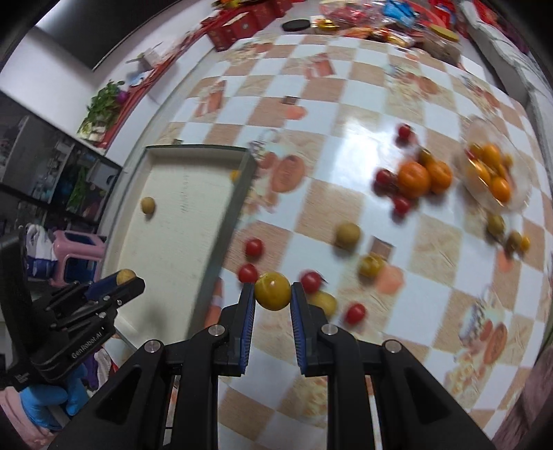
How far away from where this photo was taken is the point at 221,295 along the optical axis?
232 mm

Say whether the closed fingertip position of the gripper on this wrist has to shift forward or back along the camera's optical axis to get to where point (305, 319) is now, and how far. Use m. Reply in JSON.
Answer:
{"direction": "back", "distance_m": 0.046}

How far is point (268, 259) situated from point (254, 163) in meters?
0.11

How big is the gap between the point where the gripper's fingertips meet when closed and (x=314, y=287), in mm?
71

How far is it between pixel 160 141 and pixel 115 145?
122.7 centimetres

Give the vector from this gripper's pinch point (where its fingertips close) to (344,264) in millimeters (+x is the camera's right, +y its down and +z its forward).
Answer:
(71, -9, 72)

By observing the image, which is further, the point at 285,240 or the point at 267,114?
the point at 267,114

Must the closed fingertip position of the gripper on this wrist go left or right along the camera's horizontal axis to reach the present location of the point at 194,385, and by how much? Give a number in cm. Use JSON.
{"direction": "left", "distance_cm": 2.3}

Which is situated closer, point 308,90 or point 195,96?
point 308,90

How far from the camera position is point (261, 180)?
251 millimetres

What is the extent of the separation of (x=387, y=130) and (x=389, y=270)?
0.17 metres

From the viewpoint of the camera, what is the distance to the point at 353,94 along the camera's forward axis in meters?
0.24

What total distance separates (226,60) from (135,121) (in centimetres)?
124.3

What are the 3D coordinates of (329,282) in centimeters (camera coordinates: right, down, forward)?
(5.8, 4.5, 20.1)

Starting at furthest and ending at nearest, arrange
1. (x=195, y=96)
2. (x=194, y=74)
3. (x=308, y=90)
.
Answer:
(x=194, y=74)
(x=195, y=96)
(x=308, y=90)

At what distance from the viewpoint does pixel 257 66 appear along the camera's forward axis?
12.62 inches

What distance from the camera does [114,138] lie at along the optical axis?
104.6 centimetres

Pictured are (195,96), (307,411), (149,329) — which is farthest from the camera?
(195,96)

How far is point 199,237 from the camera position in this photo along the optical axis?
0.832 ft

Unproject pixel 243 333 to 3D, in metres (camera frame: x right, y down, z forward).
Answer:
(-0.011, 0.038, 0.076)

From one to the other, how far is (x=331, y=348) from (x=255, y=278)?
5.89 inches

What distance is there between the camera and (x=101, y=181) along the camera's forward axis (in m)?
1.10

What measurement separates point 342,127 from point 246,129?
135 mm

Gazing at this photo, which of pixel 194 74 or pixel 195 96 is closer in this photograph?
pixel 195 96

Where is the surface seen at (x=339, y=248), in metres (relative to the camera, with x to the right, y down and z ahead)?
(0.068, 0.012, 0.206)

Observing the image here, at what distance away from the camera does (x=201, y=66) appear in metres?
1.35

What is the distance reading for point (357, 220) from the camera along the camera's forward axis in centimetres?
20.7
